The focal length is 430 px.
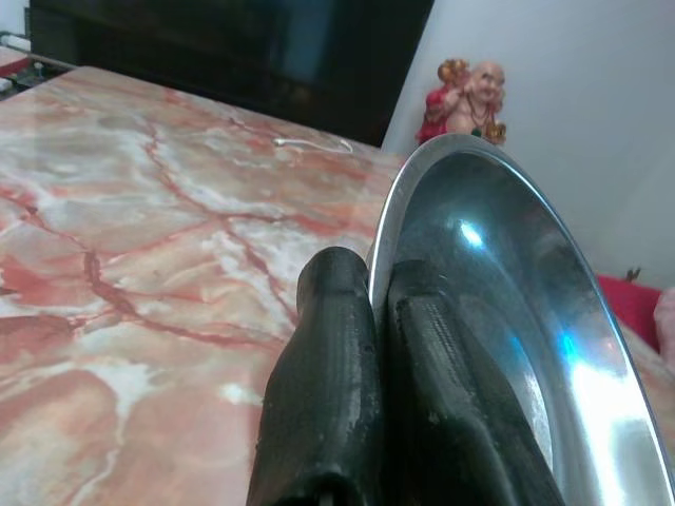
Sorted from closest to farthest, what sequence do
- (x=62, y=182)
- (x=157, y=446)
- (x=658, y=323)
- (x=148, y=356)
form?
1. (x=157, y=446)
2. (x=148, y=356)
3. (x=62, y=182)
4. (x=658, y=323)

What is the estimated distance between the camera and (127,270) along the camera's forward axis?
1.119 ft

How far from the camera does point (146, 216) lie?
0.420 m

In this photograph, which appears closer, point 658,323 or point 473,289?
point 473,289

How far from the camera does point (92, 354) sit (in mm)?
264

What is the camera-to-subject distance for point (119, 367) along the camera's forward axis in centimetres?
26.3

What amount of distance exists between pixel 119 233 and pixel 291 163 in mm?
364

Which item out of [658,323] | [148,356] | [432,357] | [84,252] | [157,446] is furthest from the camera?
[658,323]

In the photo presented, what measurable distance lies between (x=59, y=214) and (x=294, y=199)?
274mm

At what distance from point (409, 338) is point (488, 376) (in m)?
0.013

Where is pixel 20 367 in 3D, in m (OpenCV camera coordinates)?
(-0.182, 0.064, 0.242)

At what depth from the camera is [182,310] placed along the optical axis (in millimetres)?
324

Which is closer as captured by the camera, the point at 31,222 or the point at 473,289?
the point at 473,289

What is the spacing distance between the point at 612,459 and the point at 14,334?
1.057 feet

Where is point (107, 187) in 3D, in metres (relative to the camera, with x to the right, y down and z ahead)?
(-0.244, -0.070, 0.443)

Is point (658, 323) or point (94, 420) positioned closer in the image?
point (94, 420)

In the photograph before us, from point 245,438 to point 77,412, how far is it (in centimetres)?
9.1

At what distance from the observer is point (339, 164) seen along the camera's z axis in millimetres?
782

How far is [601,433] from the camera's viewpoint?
7.26 inches

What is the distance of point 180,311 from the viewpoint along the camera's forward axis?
32.2cm

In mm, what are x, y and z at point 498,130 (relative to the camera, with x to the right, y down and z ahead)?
(506, -405, 1398)

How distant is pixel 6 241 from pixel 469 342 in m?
0.376

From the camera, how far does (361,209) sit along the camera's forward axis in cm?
62.6
